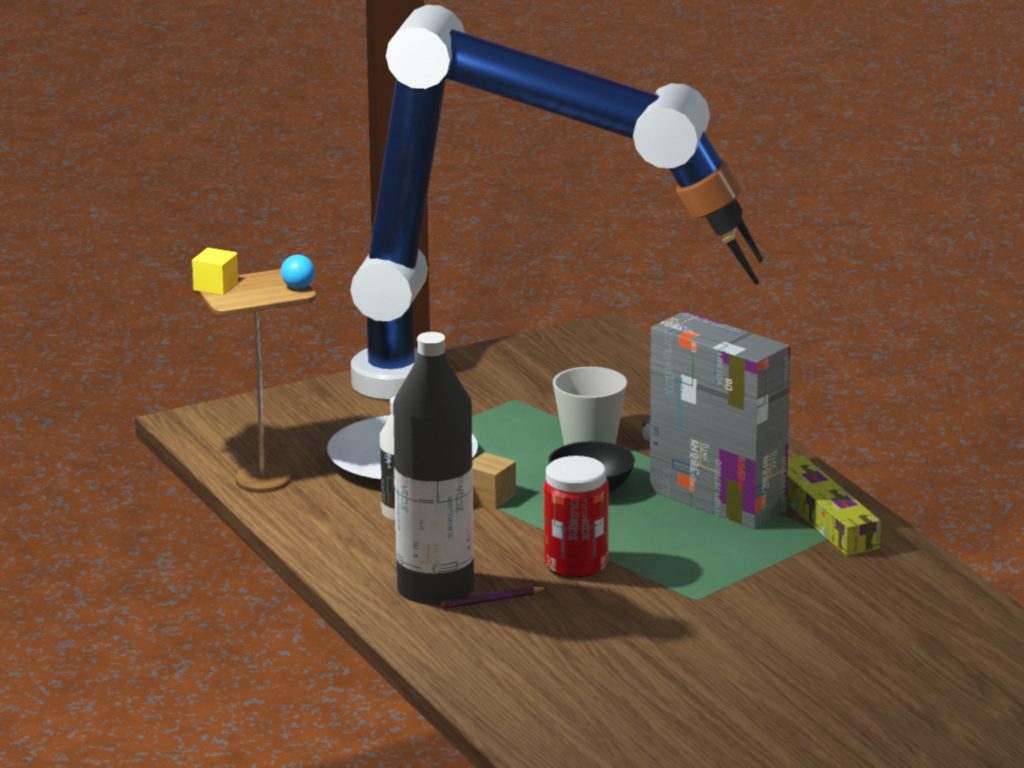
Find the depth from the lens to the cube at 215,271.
about 463 cm
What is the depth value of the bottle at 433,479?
about 440 cm
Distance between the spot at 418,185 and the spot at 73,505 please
about 182 cm
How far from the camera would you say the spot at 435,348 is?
about 437 cm
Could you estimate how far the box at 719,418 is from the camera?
about 461 cm
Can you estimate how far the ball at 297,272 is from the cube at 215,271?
about 10 cm
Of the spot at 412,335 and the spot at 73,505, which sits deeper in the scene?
the spot at 73,505
